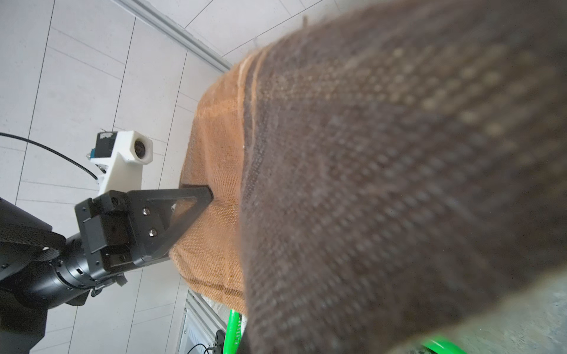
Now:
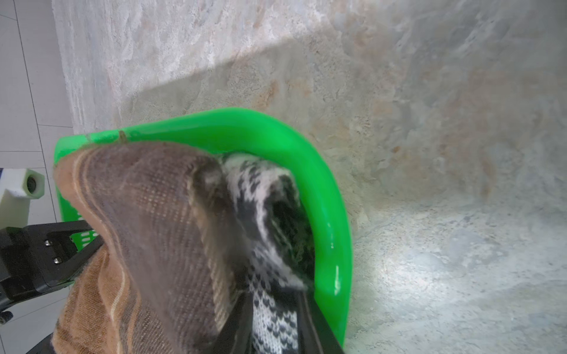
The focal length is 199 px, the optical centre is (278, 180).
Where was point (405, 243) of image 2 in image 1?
out of view
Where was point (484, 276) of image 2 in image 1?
out of view
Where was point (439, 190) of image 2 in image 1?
out of view
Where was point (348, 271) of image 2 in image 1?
out of view
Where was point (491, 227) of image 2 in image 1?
out of view
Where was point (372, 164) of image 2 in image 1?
out of view
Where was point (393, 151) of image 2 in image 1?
out of view
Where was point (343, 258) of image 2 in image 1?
out of view
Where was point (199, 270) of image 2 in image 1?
out of view
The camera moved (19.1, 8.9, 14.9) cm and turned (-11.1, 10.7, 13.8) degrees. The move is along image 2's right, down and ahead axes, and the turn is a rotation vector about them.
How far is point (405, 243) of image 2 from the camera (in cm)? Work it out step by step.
Match in image 1: out of view, so can't triangulate
Estimated depth: about 14.7 cm
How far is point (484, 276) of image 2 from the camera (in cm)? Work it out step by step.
Match in image 1: out of view, so can't triangulate
Estimated depth: about 12.6 cm
